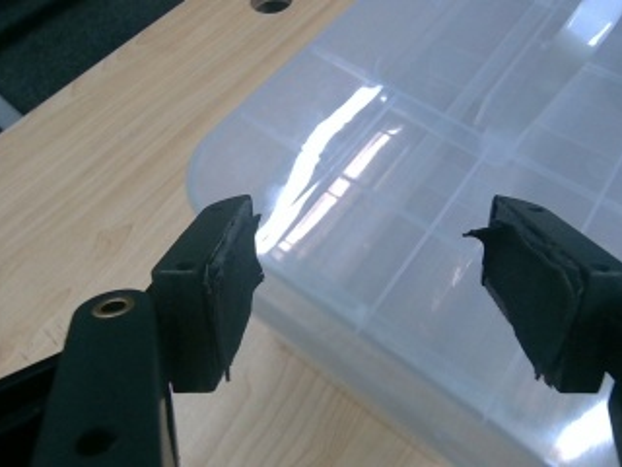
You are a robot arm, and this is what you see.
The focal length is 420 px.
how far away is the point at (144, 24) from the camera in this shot 152.9 cm
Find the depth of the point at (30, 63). 147.4 cm
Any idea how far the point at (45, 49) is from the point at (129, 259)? 152.3 cm
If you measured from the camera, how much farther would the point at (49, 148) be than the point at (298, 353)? 11.2 cm
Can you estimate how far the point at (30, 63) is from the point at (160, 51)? 132.8 cm
